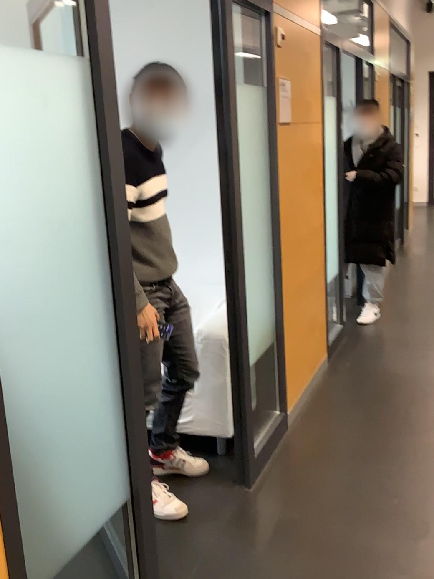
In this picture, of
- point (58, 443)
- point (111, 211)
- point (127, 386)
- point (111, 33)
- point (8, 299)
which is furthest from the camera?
point (111, 33)

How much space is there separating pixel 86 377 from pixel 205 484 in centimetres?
143

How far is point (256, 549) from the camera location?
2.50 m

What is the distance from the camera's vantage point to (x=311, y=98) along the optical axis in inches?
159

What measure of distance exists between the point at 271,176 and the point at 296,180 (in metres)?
0.48

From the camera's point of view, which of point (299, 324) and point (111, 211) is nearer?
point (111, 211)

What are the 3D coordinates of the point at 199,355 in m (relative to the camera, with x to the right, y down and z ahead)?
(-0.09, 0.33, 3.30)

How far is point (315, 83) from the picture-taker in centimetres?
411

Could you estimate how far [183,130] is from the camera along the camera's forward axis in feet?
12.5

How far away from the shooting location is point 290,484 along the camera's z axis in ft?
9.70

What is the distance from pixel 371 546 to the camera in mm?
2483

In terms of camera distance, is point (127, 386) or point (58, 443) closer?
point (58, 443)

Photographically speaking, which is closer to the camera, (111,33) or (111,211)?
(111,211)

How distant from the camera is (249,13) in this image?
10.1ft

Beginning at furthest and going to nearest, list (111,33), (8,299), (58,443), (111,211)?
(111,33) → (111,211) → (58,443) → (8,299)

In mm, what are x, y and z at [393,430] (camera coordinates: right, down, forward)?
(895, 716, 3426)

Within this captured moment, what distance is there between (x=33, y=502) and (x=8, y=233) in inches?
24.7

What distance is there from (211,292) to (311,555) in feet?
5.97

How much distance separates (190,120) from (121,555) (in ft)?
7.88

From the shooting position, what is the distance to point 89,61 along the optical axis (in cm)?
168

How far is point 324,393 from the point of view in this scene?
398 cm

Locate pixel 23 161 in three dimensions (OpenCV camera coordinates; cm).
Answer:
(-43, -29, 147)

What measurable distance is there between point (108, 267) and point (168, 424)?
1.41 m
